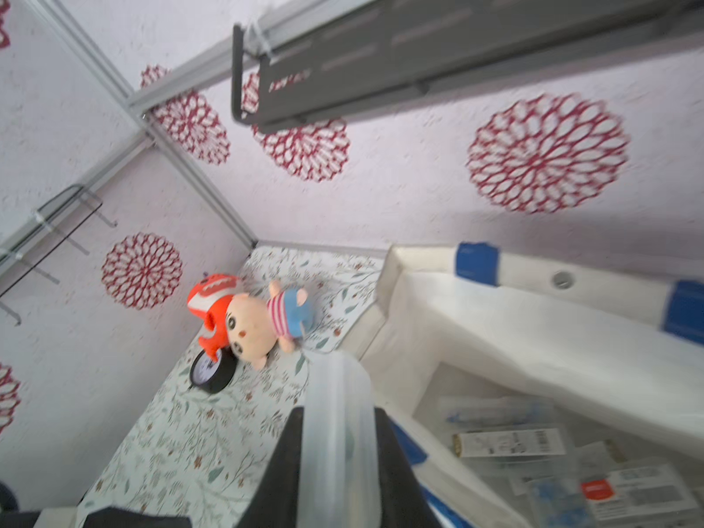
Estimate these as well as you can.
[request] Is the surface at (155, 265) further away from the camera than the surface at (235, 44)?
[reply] Yes.
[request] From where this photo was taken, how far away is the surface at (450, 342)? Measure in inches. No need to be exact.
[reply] 15
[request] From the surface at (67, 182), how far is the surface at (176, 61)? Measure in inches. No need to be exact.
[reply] 13
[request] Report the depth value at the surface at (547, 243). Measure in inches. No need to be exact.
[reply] 19
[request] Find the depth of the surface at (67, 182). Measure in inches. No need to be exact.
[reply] 22
